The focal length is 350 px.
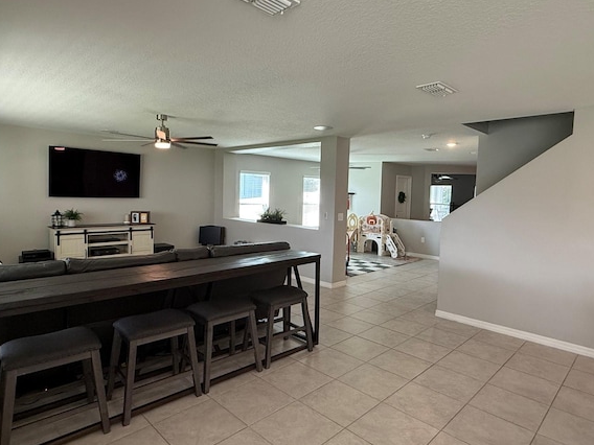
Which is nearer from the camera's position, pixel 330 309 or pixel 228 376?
pixel 228 376

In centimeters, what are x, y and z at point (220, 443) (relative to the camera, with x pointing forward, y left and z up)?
(210, 45, -129)

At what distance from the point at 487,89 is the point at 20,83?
414cm

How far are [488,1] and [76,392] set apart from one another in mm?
3464

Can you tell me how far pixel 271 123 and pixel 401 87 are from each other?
7.17 feet

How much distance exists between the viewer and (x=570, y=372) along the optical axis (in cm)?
300

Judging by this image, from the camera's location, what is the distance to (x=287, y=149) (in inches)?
292

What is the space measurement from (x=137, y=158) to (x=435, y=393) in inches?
250

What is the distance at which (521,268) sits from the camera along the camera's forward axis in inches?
147

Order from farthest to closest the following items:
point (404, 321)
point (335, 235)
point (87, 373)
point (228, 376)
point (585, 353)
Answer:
1. point (335, 235)
2. point (404, 321)
3. point (585, 353)
4. point (228, 376)
5. point (87, 373)

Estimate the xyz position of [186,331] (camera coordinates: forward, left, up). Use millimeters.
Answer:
(2455, 757, -750)

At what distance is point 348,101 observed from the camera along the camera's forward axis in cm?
342

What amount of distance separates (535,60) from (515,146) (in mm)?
2527

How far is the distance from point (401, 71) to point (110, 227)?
550cm

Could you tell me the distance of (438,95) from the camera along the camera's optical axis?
306 cm

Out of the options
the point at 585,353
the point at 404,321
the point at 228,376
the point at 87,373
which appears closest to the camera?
the point at 87,373

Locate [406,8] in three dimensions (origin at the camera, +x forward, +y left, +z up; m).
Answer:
(1.69, -0.54, 1.06)

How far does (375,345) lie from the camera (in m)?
3.48

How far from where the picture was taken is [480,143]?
4878mm

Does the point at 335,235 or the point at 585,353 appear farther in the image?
the point at 335,235

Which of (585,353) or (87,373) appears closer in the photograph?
(87,373)

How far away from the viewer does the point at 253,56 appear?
2.39 metres

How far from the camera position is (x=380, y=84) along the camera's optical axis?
2.84 metres
